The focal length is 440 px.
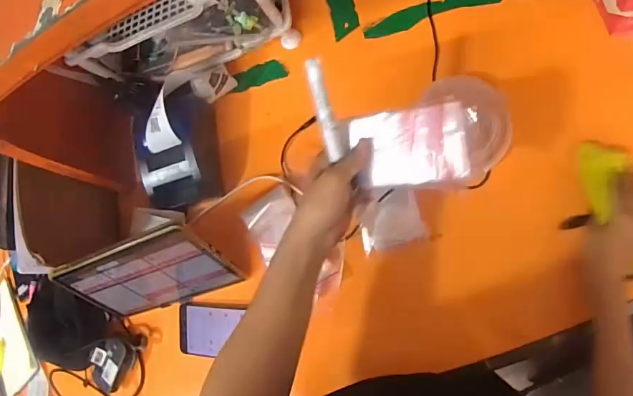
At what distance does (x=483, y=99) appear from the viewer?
0.508 meters

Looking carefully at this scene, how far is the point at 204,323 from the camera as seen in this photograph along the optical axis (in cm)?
62.6

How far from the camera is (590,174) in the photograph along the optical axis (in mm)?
474

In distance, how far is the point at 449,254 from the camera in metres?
0.528

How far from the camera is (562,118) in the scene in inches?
20.20

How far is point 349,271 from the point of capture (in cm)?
57.5

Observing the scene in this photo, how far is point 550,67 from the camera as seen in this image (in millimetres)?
532

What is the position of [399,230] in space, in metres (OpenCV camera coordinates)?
(0.105, 0.042, 0.556)

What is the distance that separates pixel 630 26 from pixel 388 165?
0.421m

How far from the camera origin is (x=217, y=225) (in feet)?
2.067

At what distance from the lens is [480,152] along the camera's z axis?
526 mm

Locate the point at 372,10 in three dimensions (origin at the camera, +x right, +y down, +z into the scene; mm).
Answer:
(79, -289, 635)

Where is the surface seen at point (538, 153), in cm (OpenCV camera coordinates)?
(28.3, -5.4, 51.4)
